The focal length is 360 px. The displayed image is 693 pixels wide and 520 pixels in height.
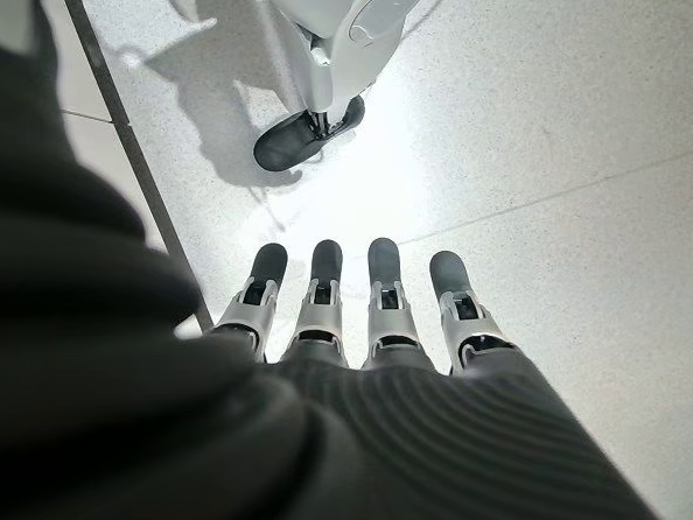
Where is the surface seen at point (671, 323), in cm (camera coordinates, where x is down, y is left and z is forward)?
(10.1, -53.4, 65.4)

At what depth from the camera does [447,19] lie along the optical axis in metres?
0.527

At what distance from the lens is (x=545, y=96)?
0.563m

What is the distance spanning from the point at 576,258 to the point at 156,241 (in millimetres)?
635

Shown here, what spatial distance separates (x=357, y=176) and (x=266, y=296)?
18.53 inches

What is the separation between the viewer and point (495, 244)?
602mm

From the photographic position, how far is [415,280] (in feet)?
1.973

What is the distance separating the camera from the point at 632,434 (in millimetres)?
683

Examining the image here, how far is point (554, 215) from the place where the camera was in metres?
0.602

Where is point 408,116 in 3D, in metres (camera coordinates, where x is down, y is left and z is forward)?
(-0.221, -0.095, 0.550)

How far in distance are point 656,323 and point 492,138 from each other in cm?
41.4

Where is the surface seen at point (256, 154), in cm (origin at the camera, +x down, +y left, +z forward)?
(-15.7, 13.4, 52.5)

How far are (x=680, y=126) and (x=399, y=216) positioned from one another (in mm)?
454

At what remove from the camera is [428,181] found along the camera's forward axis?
1.878 feet

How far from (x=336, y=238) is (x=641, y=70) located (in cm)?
52.6

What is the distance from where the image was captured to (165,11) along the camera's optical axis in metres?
0.498

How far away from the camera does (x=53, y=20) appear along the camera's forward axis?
0.365 m

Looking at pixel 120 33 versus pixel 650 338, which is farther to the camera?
pixel 650 338

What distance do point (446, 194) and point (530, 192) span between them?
132 mm
